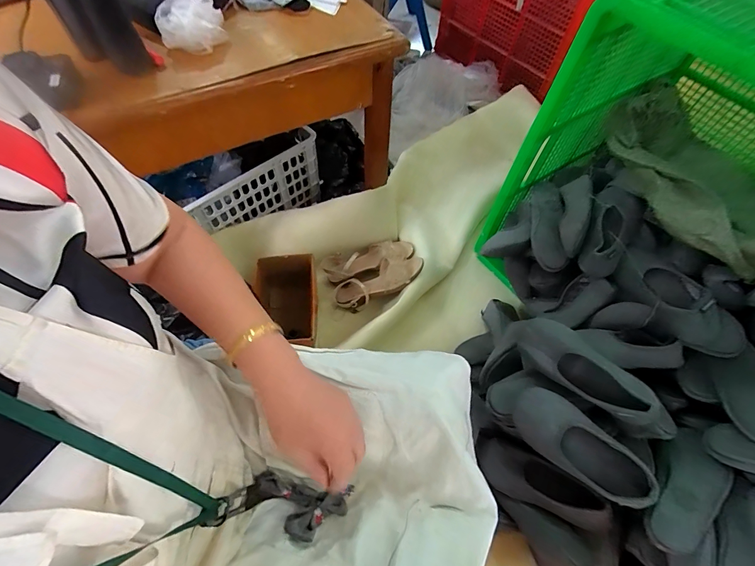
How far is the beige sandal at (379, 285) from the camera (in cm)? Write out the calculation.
Edges: (337, 305), (422, 259)
Physical size ≈ 25.5 cm
Size in the image = √((422 − 337)² + (305 − 259)²) = 97 px
Focal length ≈ 360 px
Distance from the camera = focal length × physical size ÷ size in the image = 360 × 25.5 ÷ 97 = 94.6 cm
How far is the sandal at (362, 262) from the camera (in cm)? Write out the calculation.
Edges: (325, 273), (411, 243)
Physical size ≈ 25.1 cm
Size in the image = √((411 − 325)² + (273 − 243)²) = 91 px
Distance from the camera = focal length × physical size ÷ size in the image = 360 × 25.1 ÷ 91 = 99.3 cm
